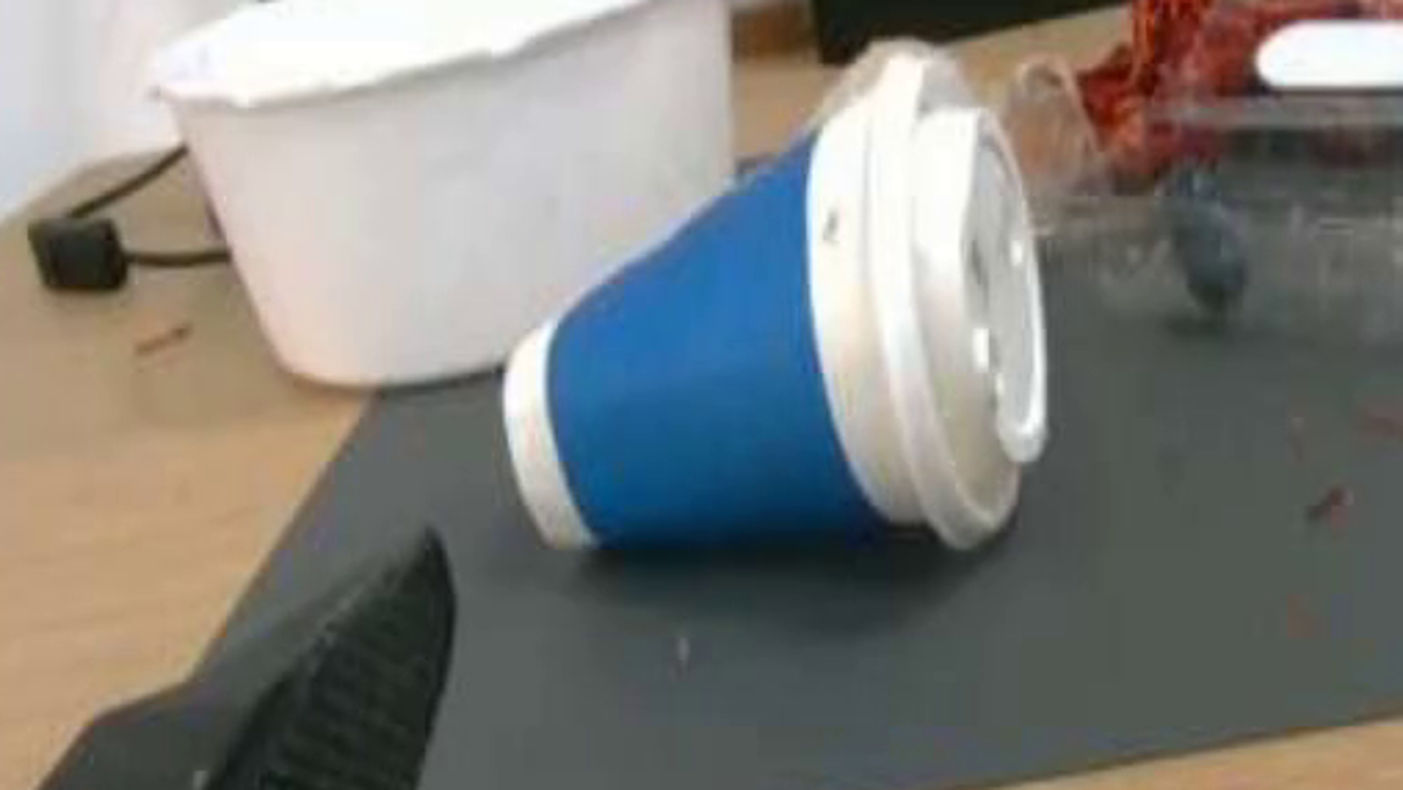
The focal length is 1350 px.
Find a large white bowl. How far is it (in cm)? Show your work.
Pixel: (434, 136)
Edge pixels: (224, 234), (730, 66)
Size in the image = sqrt((730 - 224)^2 + (234 - 66)^2) = 533 px
Real size ≈ 18.2 cm
Depth = focal length * real size / size in the image = 1350 * 18.2 / 533 = 46.1 cm
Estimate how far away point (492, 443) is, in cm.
42.9
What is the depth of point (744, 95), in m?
0.73
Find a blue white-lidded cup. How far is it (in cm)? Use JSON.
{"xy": [821, 363], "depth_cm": 28.6}
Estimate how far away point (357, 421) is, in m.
0.47
